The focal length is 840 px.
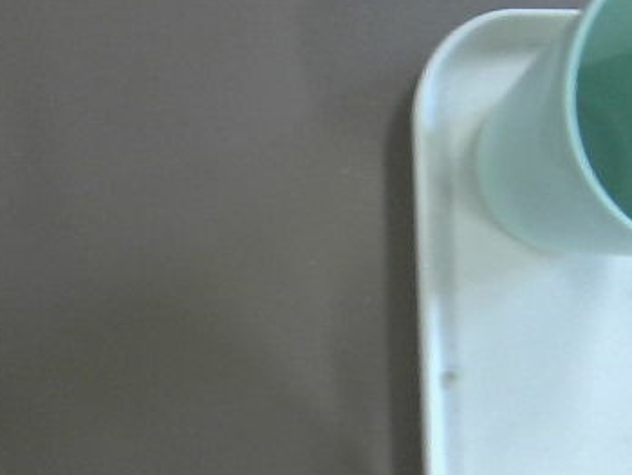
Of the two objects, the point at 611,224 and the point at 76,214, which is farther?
the point at 76,214

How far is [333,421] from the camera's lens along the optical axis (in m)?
0.261

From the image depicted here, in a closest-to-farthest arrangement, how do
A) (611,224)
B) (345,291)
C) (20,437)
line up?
(611,224), (20,437), (345,291)

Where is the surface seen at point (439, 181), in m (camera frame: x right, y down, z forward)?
(0.040, -0.018, 0.275)

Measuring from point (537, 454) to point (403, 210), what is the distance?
91 millimetres

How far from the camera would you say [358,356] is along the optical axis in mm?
265

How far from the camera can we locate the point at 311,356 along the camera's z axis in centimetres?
26.2

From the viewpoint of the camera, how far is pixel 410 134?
277 millimetres

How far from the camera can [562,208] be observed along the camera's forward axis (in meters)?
0.236

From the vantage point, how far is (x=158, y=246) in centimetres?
25.7

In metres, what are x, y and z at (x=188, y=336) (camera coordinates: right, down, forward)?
(-0.039, 0.030, 0.256)

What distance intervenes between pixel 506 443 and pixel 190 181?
0.431 feet

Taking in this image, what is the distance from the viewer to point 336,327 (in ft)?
0.869

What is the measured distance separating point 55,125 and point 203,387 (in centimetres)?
9.1

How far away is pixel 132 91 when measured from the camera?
26.1cm

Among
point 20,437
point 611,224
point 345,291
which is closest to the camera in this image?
point 611,224

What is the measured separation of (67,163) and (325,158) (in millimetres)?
80

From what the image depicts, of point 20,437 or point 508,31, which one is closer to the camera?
point 20,437

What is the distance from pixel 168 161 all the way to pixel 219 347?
0.195 ft

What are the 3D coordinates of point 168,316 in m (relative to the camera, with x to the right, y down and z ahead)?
(-0.045, 0.024, 0.255)

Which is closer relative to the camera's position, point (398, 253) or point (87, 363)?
point (87, 363)

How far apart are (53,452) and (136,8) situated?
5.41 inches

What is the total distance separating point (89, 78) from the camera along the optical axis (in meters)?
0.259
